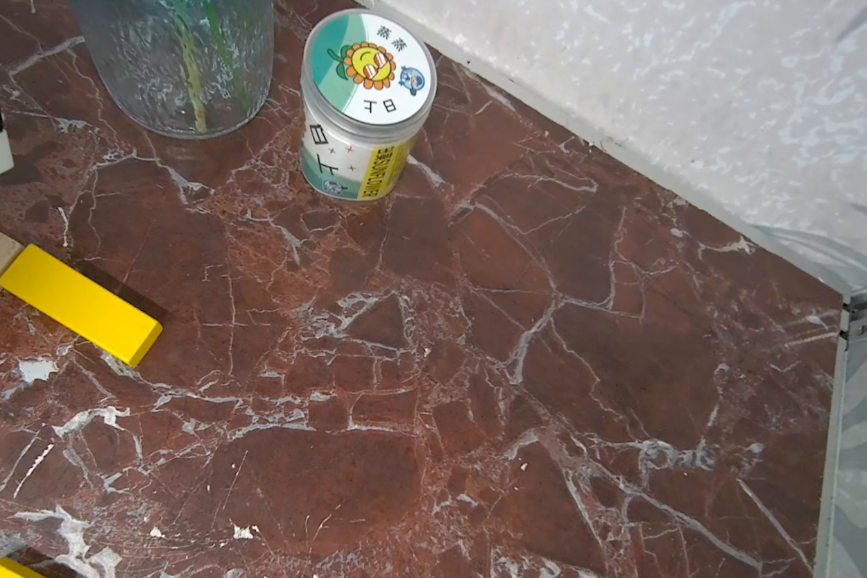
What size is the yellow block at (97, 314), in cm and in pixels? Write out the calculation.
Real span ~ 9.5 cm
Edge pixels: (13, 263), (150, 347)
Apparent span = sqrt((150 - 13)**2 + (347 - 263)**2) = 161 px
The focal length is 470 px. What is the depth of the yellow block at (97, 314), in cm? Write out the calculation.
Distance from the camera = focal length * real span / apparent span = 470 * 9.5 / 161 = 27.7 cm
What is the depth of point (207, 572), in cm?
28.0
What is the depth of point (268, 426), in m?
0.308
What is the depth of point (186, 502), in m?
0.287
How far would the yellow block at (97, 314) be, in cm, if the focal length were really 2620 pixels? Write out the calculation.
Distance from the camera = focal length * real span / apparent span = 2620 * 9.5 / 161 = 154.6 cm
